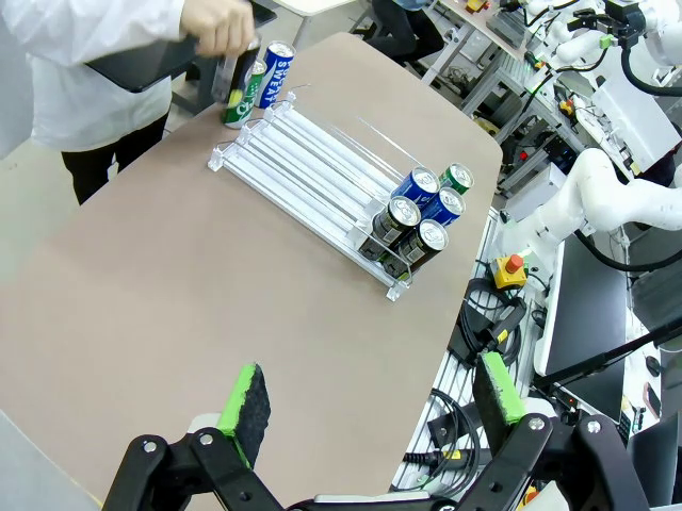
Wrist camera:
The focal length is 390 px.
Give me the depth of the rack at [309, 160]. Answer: It's about 68.3 cm away.
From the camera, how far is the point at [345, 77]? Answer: That's 87.6 cm.
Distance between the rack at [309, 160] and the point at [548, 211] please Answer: About 63.1 cm, straight-line.
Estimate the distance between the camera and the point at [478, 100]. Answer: Somewhere near 208.9 cm.
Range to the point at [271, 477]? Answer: 42.6 cm from the camera.
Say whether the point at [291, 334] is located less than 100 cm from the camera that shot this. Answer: Yes
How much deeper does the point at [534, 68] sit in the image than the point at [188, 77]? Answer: by 43.4 cm
